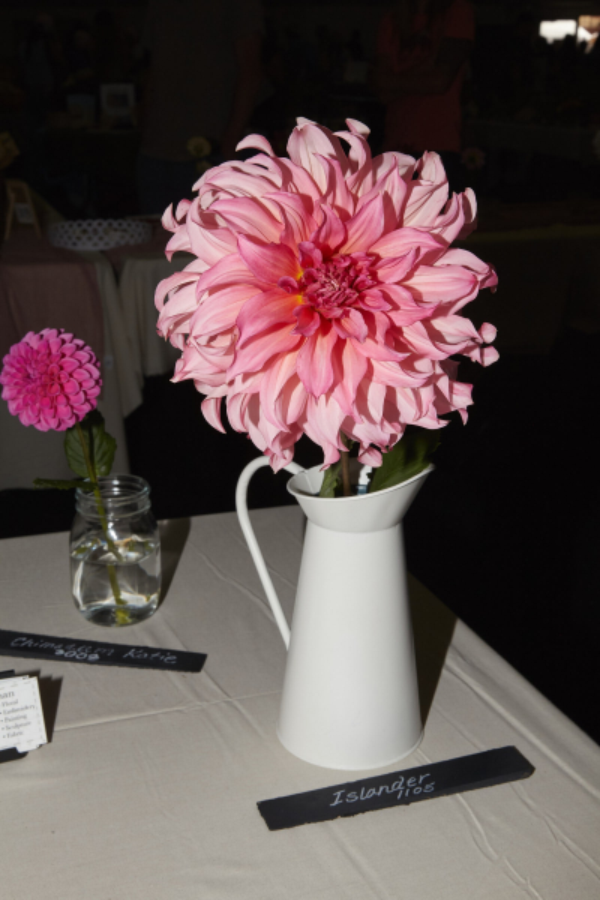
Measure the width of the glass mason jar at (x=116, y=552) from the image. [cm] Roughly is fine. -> 10 centimeters
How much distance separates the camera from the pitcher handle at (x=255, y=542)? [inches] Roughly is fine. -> 48 inches
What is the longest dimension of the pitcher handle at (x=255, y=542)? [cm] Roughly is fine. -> 18 centimeters
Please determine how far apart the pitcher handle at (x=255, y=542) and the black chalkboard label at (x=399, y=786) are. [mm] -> 259 millimeters
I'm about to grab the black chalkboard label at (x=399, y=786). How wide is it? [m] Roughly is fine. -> 0.03 meters
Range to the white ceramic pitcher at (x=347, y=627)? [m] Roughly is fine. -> 1.16 meters
